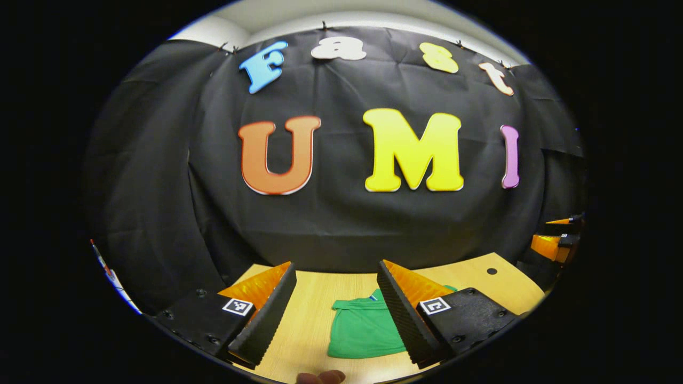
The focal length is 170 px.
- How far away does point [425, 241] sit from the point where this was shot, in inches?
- About 21.0 inches from the camera.
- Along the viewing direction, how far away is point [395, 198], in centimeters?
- I'd say 52.3 centimeters.
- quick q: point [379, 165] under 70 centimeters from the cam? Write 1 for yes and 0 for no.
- 1
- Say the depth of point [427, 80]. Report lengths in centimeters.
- Approximately 45.5 centimeters.
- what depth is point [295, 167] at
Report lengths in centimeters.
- Approximately 54.8 centimeters.
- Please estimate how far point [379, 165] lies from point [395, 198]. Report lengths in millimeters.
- approx 128 millimeters
